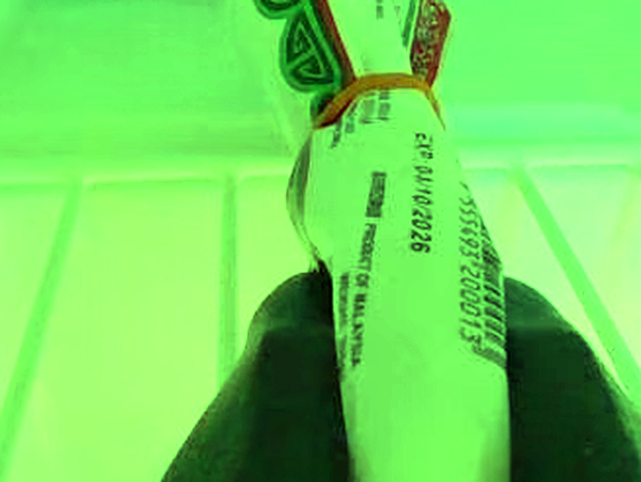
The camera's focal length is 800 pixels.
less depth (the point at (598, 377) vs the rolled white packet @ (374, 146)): The point at (598, 377)
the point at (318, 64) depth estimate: 10.9 centimetres
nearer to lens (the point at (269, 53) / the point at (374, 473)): The point at (374, 473)
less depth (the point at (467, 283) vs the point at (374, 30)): The point at (467, 283)
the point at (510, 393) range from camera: 6.5 centimetres
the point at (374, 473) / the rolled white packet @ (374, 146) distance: 4.0 centimetres
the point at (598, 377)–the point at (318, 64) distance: 6.1 centimetres
